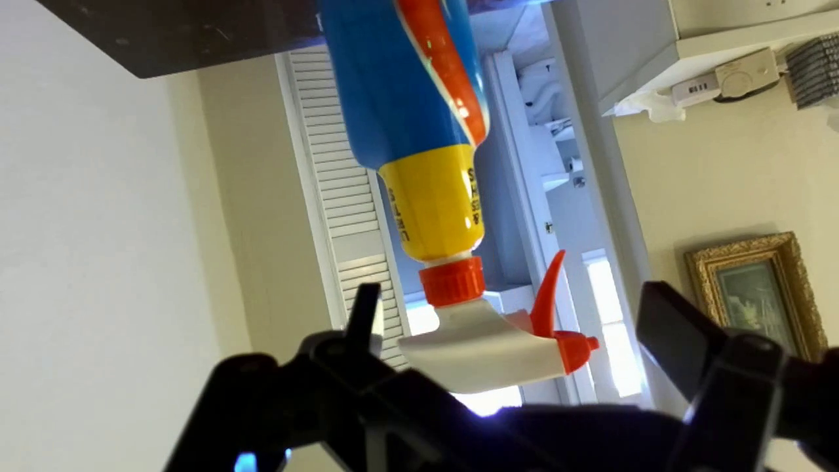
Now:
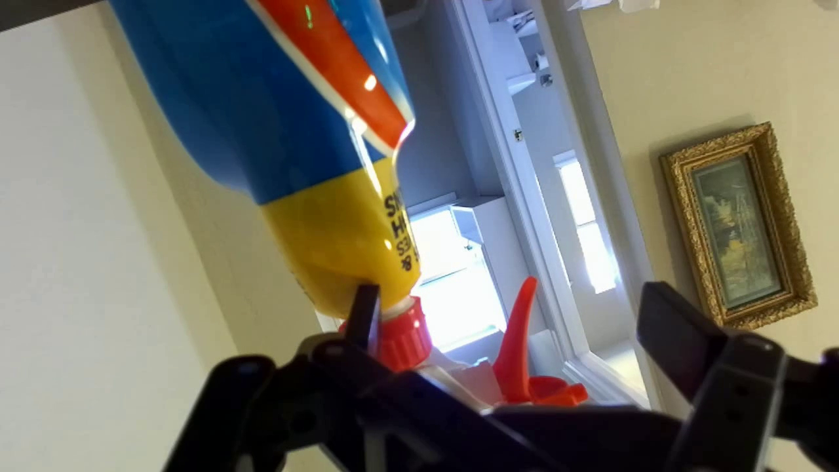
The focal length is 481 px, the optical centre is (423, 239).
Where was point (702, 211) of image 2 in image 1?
[727, 310]
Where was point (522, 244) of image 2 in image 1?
hidden
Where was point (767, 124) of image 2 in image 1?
[790, 234]
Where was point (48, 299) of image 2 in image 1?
[123, 307]
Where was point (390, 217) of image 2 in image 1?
[470, 182]
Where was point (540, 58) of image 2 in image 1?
[574, 161]
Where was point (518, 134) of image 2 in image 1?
[549, 226]
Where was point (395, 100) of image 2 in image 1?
[481, 108]
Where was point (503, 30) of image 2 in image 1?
[541, 133]
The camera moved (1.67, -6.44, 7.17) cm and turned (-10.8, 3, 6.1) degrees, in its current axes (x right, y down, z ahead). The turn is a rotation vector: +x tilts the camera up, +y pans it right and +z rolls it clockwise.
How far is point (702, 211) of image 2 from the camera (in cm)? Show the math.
Match in image 1: (727, 310)
Lens distortion: small
With the camera's turn undone = (727, 310) rotated by (10.8, -3, -6.1) degrees = (693, 188)
Shift in y = 188 − 211 = -23 px
Pixels from centre = 188 − 239 = -51 px
Depth = (focal length × move down − pixels from centre × move ahead) ÷ shift = (481 × (-6.44) − (-51) × 7.17) ÷ (-23) = (-3097.64 − (-365.67)) ÷ (-23) = -2731.97 ÷ (-23) = 118.8 cm
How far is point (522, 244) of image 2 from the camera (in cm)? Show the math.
Match in image 1: hidden, so can't triangulate
Estimated depth ≈ 227.8 cm
